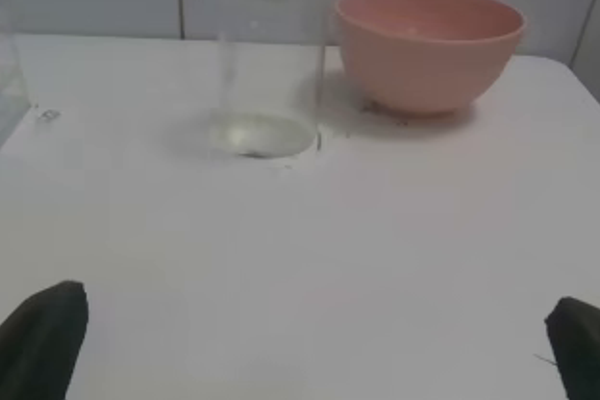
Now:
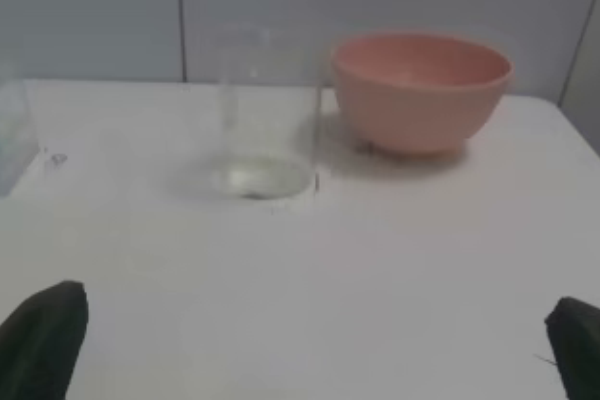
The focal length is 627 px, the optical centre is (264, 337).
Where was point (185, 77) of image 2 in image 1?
[182, 32]
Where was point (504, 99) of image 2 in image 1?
[514, 58]
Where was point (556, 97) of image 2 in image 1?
[568, 57]
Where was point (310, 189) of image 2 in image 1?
[313, 148]
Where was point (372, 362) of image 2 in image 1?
[376, 328]
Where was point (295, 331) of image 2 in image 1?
[296, 295]
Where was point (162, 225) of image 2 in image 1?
[158, 185]
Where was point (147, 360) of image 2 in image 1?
[142, 324]
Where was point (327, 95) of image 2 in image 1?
[331, 53]
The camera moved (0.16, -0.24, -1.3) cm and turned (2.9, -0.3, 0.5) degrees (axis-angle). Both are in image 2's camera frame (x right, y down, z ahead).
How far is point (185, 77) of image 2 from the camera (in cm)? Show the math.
Same point in image 1: (182, 32)
Lens distortion: small
With the camera's turn undone = (182, 32) rotated by (-2.9, 0.3, -0.5) degrees = (185, 71)
Shift in y = 71 - 77 = -6 px, too small to triangulate
Depth ~ 66.3 cm
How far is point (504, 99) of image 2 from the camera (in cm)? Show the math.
Same point in image 1: (514, 58)
Lens distortion: small
With the camera's turn undone = (514, 58) rotated by (-2.9, 0.3, -0.5) degrees = (510, 93)
Shift in x = 510 - 504 = 6 px, too small to triangulate
Depth ~ 65.4 cm
